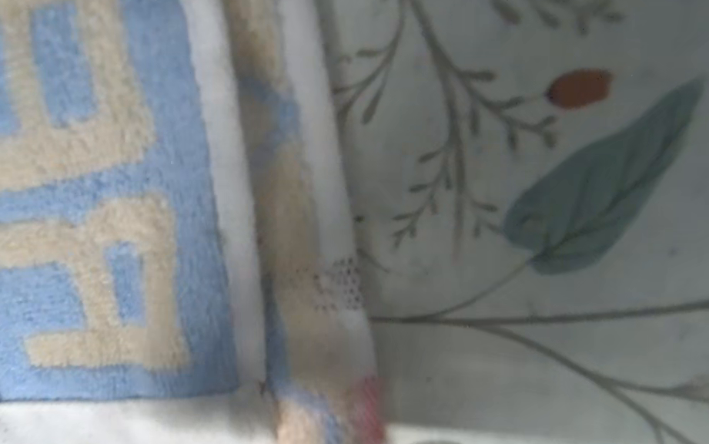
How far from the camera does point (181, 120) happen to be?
0.088 metres

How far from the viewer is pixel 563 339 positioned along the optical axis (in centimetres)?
10.9

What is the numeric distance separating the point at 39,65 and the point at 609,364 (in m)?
0.115

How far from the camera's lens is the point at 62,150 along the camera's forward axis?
3.45 inches

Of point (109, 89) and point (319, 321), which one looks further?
point (319, 321)

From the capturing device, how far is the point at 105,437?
0.109 metres

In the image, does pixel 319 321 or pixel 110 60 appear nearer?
pixel 110 60

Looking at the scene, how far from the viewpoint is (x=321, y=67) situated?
92 millimetres

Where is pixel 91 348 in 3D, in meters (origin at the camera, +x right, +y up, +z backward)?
(-0.057, -0.026, -0.102)

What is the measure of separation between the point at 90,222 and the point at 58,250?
0.40 inches

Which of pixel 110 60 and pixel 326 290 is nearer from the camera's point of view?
pixel 110 60

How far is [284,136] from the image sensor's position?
9.5 cm

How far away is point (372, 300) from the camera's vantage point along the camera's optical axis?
0.347ft

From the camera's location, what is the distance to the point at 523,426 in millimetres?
114

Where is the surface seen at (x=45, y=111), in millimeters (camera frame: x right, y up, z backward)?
(-56, 20, -85)

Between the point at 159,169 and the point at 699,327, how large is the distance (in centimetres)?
9.7

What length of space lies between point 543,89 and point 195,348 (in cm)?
7.5

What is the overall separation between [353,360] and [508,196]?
41 millimetres

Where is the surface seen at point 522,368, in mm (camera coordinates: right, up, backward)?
(30, -26, -110)

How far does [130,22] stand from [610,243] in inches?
3.47

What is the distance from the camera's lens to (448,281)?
10.5 centimetres
